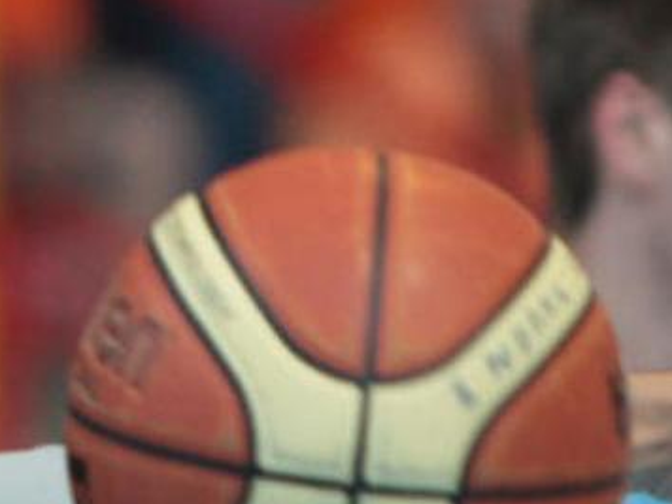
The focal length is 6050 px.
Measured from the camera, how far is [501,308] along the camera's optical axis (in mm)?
5221

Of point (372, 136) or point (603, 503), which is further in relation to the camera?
point (372, 136)

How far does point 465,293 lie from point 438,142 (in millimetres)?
9987

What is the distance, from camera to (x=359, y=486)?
4997mm

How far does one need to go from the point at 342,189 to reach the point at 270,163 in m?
0.16

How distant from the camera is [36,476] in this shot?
657cm

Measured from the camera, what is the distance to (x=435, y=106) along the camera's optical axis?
1528 centimetres

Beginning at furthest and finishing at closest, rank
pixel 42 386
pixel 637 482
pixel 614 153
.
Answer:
pixel 42 386
pixel 614 153
pixel 637 482

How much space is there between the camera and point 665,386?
6.20m

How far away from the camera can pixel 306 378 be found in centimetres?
511

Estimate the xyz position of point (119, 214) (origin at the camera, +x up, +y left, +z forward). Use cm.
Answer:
(10, 55, 1535)

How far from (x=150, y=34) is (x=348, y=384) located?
10.5 metres

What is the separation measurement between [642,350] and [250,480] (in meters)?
4.33

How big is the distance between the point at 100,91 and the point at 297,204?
32.8 ft

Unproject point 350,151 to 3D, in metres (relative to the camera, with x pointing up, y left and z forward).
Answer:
(0.09, -0.01, 5.49)

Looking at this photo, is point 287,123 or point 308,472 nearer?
point 308,472

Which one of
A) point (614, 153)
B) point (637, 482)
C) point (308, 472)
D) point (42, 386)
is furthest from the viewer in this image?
point (42, 386)

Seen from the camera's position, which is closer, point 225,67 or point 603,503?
point 603,503

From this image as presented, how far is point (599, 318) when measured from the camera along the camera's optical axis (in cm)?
542

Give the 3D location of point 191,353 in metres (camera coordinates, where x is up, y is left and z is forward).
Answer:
(-0.09, 0.12, 5.17)

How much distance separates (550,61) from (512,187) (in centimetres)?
538

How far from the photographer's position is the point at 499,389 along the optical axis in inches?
202

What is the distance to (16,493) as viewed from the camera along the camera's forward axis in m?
6.54
